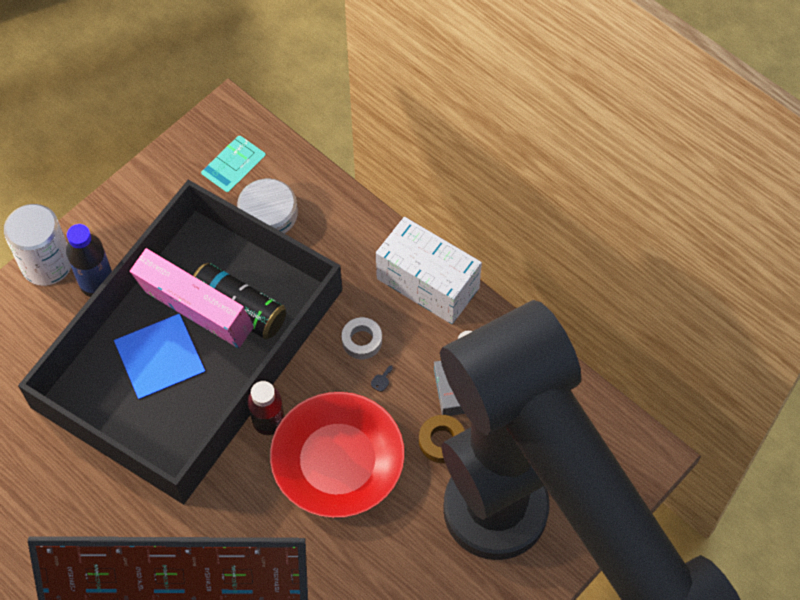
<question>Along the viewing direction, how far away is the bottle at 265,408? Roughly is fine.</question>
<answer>2.0 m.</answer>
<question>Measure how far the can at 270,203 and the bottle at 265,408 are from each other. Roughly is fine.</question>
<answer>0.3 m.</answer>
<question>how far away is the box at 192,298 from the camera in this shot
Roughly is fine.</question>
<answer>2.0 m.</answer>
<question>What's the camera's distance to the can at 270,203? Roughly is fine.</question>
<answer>2.2 m.</answer>
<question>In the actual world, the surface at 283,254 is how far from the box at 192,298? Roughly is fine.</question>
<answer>0.2 m.</answer>
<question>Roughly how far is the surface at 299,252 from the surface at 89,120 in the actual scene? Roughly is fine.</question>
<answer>1.4 m.</answer>
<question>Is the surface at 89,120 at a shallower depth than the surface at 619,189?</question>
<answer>No.</answer>
